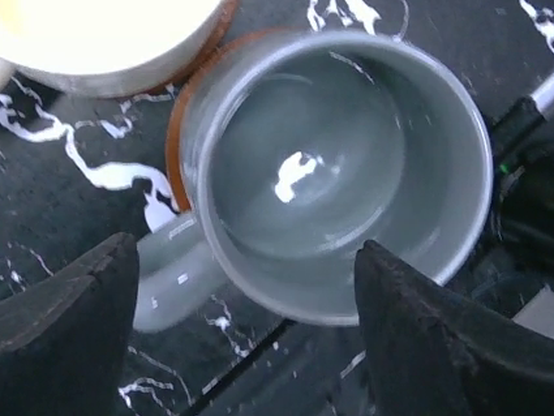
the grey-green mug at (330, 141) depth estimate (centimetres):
25
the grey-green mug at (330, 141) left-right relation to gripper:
right
